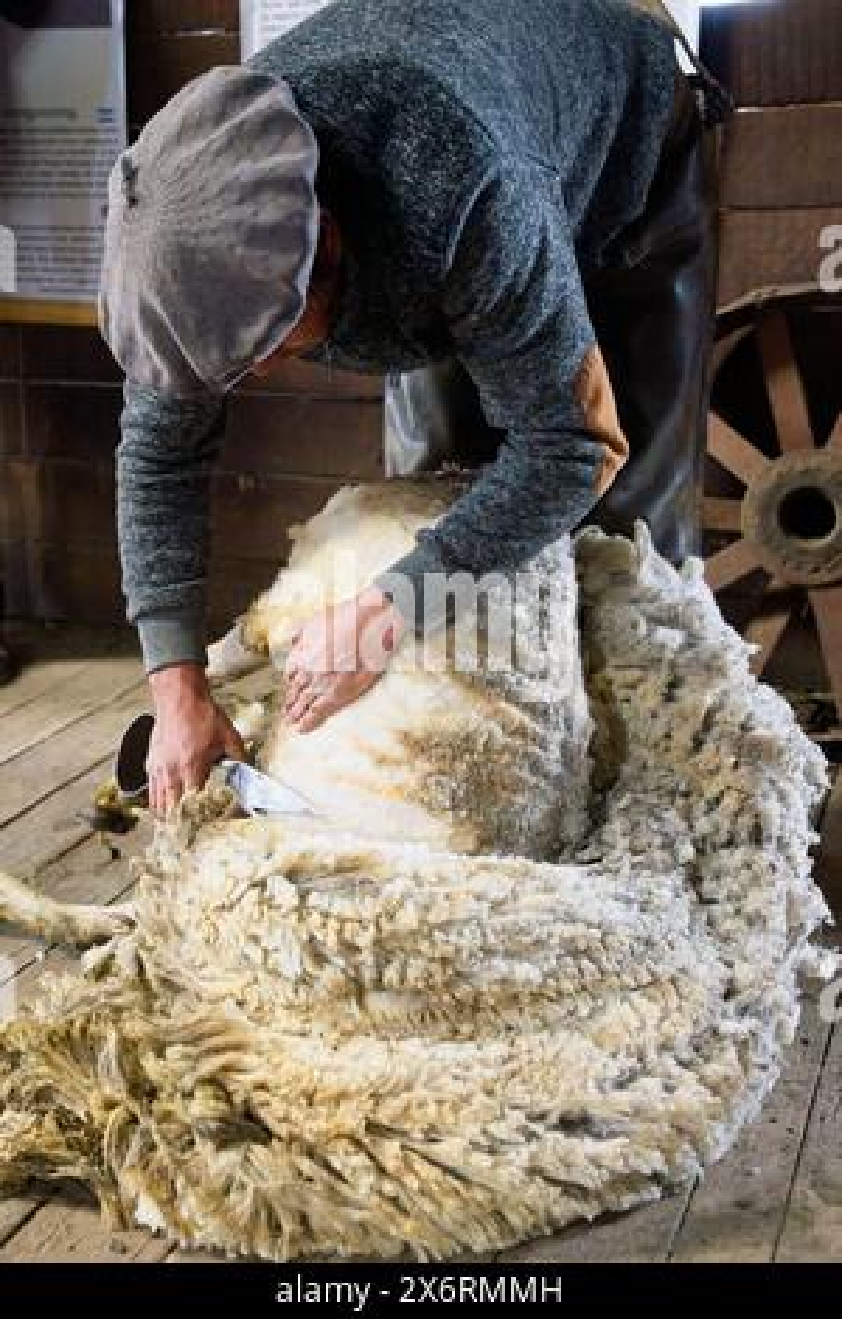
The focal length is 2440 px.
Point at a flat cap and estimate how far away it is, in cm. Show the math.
Location: (209, 234)
Opposite edges: (169, 391), (251, 71)
Apparent size = √((251 - 169)² + (391 - 71)²) = 330 px
Real size ≈ 28.0 cm
Distance = focal length × real size / apparent size = 2440 × 28.0 / 330 = 207.0 cm
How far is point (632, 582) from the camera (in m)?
2.563
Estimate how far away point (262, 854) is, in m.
2.229
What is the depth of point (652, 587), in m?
2.569
